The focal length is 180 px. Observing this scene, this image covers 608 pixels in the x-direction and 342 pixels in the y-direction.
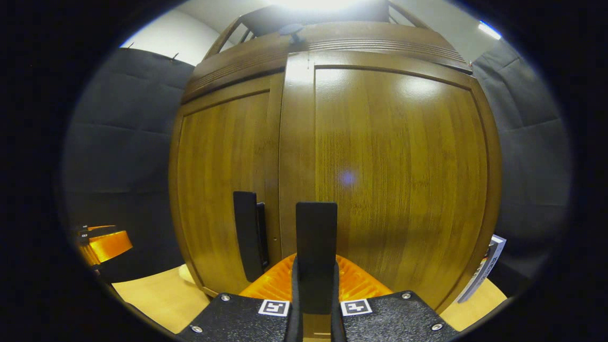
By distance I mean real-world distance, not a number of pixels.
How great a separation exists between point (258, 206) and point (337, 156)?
104 mm

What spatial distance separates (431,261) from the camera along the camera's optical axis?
129 mm

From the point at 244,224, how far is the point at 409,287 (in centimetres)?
21.7

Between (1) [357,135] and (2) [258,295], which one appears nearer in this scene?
(2) [258,295]

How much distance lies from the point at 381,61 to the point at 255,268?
1.050ft

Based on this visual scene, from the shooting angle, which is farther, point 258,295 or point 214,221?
point 214,221

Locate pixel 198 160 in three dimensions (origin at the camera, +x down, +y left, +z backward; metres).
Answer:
(-0.020, 0.169, -0.236)

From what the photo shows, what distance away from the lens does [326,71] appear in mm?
173

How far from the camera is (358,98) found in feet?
0.533

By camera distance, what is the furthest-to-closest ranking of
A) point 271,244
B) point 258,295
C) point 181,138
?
point 181,138, point 271,244, point 258,295

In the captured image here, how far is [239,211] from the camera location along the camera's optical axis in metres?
0.165

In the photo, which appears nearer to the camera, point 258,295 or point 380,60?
point 258,295

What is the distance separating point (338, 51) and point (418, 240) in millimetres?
276

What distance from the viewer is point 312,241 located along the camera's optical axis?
0.103 metres

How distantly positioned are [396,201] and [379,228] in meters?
0.035

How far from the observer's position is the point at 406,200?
0.145 metres

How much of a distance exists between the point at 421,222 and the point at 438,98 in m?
0.162

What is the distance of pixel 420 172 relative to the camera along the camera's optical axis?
143mm

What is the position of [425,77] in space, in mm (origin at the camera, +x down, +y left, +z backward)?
(-134, -145, -140)

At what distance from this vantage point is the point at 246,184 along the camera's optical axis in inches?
8.09

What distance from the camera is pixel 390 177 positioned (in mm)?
151

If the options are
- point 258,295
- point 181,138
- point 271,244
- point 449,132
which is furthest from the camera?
point 181,138

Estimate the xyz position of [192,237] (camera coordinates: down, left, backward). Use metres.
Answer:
(0.133, 0.208, -0.242)
